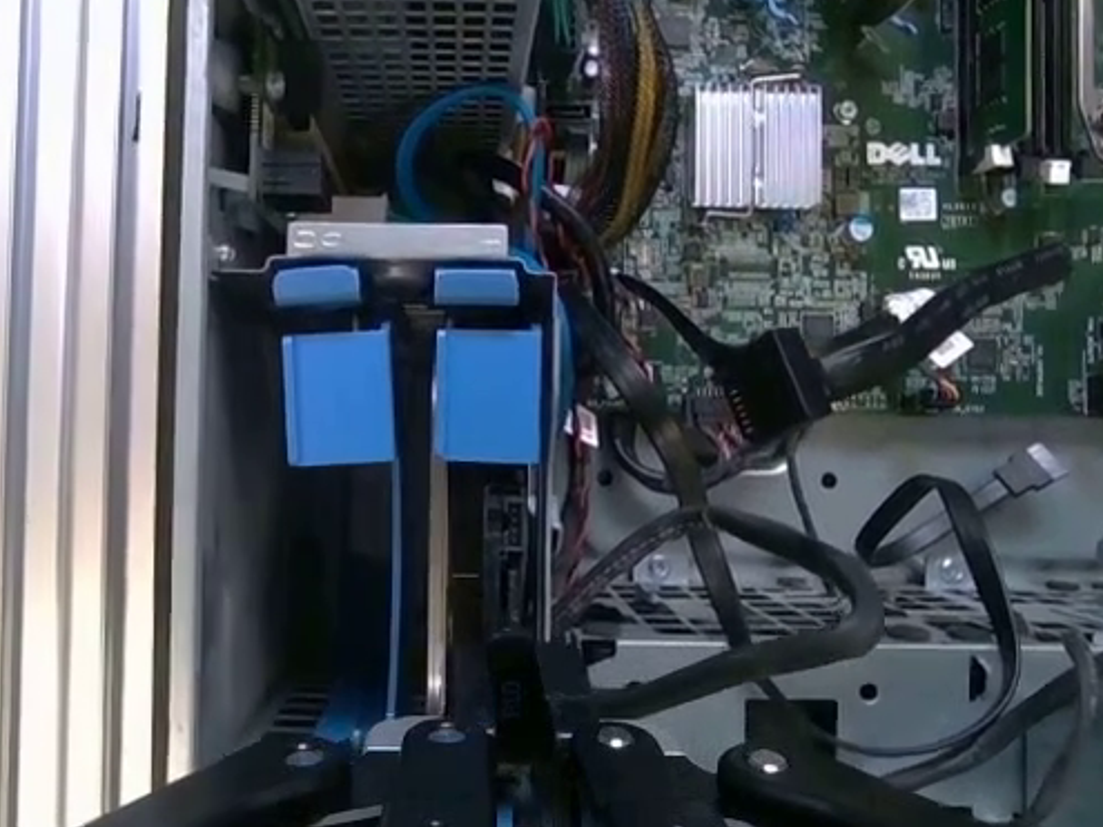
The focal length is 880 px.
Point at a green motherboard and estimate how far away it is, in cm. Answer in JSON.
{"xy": [912, 215], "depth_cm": 30.7}
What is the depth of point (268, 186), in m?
0.191
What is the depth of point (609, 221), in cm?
24.5
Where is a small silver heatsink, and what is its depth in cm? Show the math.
Position in the image: (758, 132)
Opposite edges: (689, 147), (821, 147)
Span in the image = 821 - 689 = 132 px
Actual span ≈ 4.5 cm
Distance from the camera = focal length * actual span / span in the image = 880 * 4.5 / 132 = 30.0 cm
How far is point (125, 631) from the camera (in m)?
0.332
